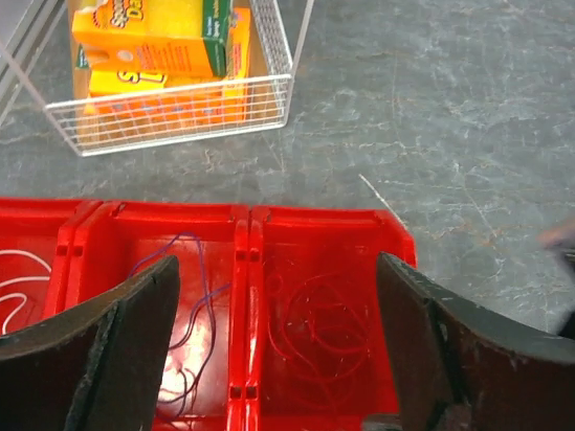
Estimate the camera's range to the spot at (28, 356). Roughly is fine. 6 cm
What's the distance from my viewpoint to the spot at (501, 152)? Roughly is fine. 43 cm
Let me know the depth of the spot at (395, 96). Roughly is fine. 44 cm
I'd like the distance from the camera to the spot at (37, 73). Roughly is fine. 40 cm
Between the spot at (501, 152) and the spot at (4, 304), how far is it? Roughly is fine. 48 cm
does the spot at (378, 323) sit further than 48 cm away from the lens nope
